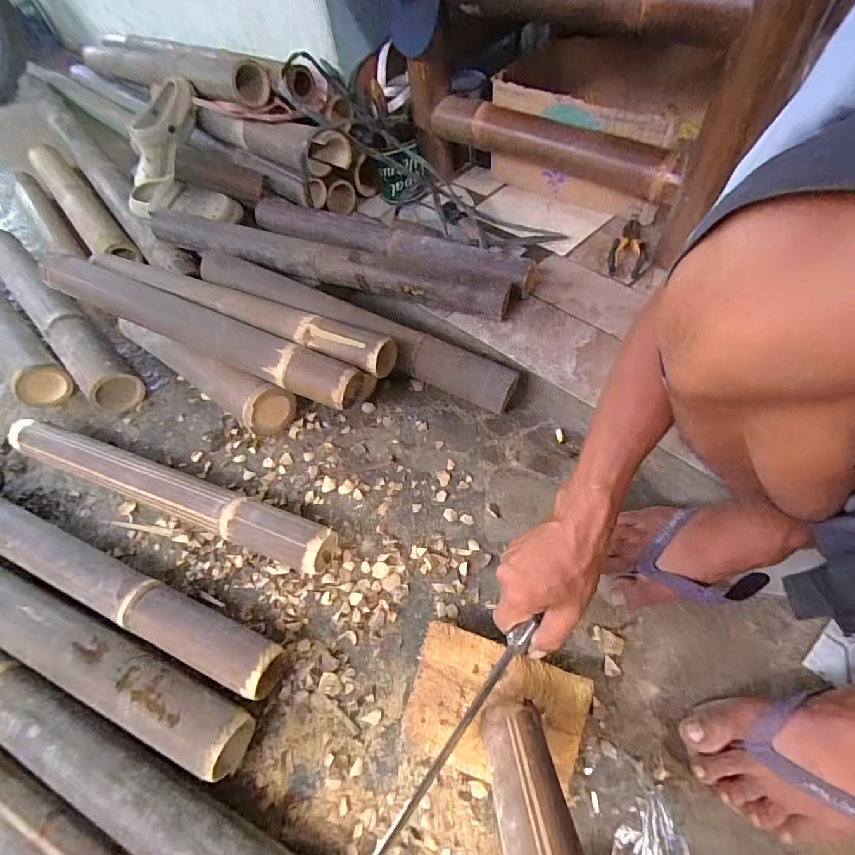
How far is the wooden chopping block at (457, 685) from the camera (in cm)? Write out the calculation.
Edge pixels: (411, 686), (582, 742)
True span ≈ 18.3 cm
Span in pixels = √((582 - 411)² + (742 - 686)²) = 180 px
Focal length ≈ 440 px
Distance from the camera = focal length × true span / span in pixels = 440 × 18.3 / 180 = 44.7 cm
